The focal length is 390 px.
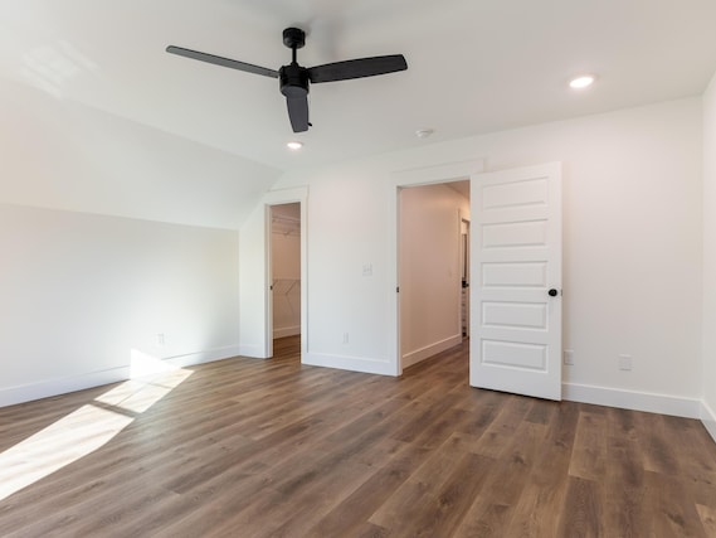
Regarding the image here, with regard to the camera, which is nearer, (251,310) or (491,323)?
(491,323)

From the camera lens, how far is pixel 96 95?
2.92 metres

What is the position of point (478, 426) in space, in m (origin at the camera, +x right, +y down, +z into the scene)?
(0.89, 1.16, 2.86)

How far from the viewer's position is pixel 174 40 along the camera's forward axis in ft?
7.38

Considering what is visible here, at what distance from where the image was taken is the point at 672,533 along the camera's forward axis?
65.5 inches

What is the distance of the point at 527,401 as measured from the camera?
3406mm

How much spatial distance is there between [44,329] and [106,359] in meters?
0.66

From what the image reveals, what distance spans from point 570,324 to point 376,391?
1.87 meters

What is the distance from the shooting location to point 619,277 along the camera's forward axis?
127 inches

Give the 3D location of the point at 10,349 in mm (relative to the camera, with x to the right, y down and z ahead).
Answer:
(-3061, 711, 3470)

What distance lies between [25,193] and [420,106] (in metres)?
3.52

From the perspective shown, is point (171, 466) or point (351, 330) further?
point (351, 330)

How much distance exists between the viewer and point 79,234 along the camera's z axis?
3938 millimetres

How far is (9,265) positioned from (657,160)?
556cm

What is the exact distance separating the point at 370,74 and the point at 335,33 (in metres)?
0.33

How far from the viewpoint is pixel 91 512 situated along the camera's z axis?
186 centimetres

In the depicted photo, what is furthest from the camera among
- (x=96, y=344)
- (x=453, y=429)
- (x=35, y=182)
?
(x=96, y=344)

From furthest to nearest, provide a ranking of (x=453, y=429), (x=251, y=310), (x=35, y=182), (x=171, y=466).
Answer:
(x=251, y=310)
(x=35, y=182)
(x=453, y=429)
(x=171, y=466)

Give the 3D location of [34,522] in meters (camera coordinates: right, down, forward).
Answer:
(-1.47, 1.15, 1.79)

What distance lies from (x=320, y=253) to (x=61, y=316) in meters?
2.70

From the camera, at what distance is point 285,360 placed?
514cm

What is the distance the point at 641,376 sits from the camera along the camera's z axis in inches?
125

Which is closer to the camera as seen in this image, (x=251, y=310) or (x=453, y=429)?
(x=453, y=429)
